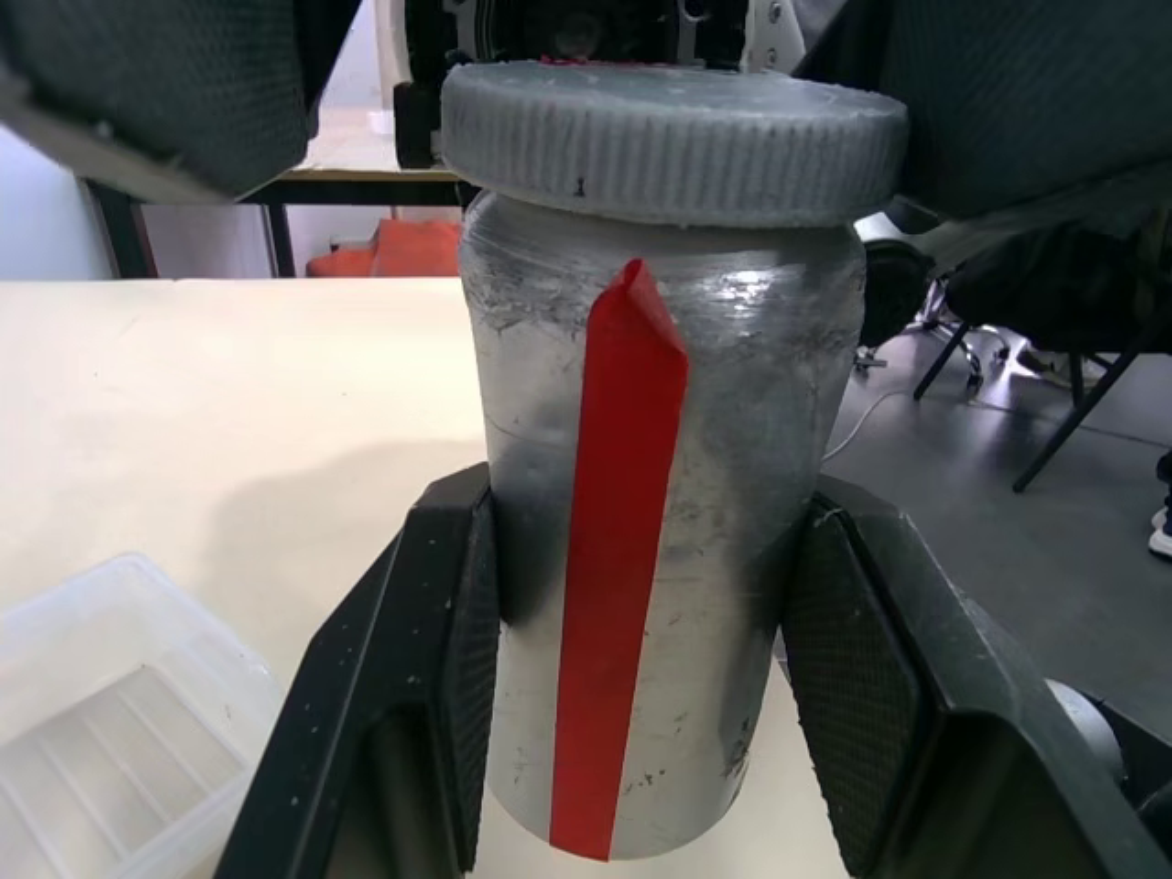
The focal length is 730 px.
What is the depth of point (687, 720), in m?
0.09
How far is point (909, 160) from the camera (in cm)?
6.6
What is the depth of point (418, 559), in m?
0.07
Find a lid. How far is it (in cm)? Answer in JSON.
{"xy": [676, 136], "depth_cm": 5.8}
